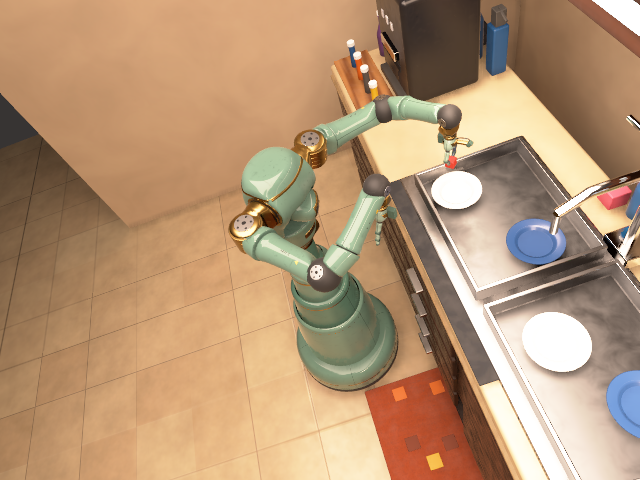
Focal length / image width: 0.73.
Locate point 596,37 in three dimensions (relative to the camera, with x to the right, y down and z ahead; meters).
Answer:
(1.226, -0.898, 2.101)

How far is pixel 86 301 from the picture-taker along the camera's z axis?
2.938 m

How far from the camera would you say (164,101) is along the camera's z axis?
100.89 inches

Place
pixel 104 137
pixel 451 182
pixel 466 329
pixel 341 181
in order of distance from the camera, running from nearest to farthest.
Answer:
pixel 466 329 → pixel 451 182 → pixel 104 137 → pixel 341 181

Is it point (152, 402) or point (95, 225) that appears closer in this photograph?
point (152, 402)

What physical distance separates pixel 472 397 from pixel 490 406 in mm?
181

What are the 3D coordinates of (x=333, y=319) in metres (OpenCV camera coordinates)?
(0.053, 0.310, 1.847)

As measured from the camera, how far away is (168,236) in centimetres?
308.4

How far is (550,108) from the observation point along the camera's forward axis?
8.848 feet

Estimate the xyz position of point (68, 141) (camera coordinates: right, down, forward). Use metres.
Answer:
(-1.385, -0.543, 2.609)

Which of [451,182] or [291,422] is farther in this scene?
[291,422]

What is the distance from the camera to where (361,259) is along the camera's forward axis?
2617 millimetres

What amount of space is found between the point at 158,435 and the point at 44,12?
2025 millimetres

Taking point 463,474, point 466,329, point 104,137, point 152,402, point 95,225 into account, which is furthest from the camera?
point 95,225

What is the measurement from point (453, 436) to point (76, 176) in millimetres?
3281

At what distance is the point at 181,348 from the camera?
8.449ft

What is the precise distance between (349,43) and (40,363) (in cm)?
245.2

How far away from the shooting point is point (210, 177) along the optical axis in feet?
9.990

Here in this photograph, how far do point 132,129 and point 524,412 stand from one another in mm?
2389

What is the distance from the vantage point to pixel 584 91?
91.58 inches

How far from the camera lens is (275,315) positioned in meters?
2.548

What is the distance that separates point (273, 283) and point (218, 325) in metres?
0.377

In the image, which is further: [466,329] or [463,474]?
[463,474]
